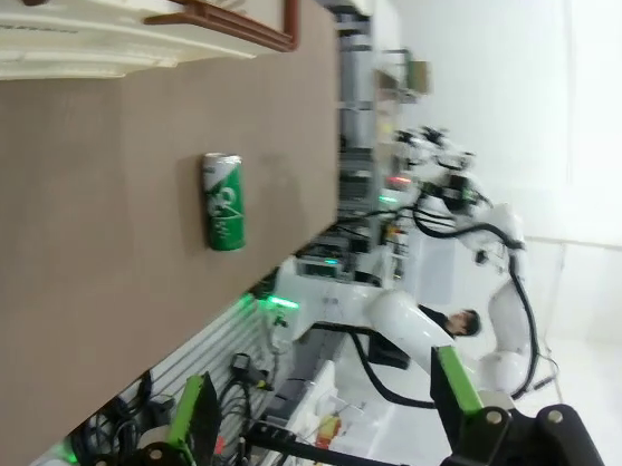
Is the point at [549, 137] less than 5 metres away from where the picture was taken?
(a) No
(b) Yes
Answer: b
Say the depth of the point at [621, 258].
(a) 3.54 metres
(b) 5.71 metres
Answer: a
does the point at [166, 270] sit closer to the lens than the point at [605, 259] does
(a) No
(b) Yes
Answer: b
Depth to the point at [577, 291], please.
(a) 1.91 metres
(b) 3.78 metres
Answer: b
